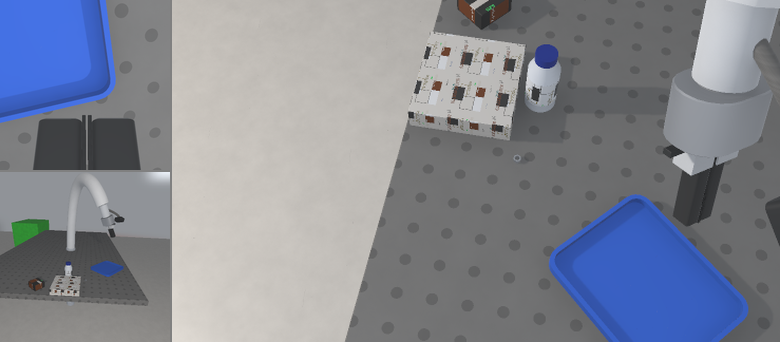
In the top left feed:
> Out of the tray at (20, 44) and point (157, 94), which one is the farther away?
Point (157, 94)
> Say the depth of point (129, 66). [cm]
~35.9 cm
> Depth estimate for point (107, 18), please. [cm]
~32.0 cm
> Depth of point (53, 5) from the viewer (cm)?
~31.6 cm
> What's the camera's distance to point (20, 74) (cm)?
~33.6 cm
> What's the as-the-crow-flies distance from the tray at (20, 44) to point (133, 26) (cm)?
~11.7 cm
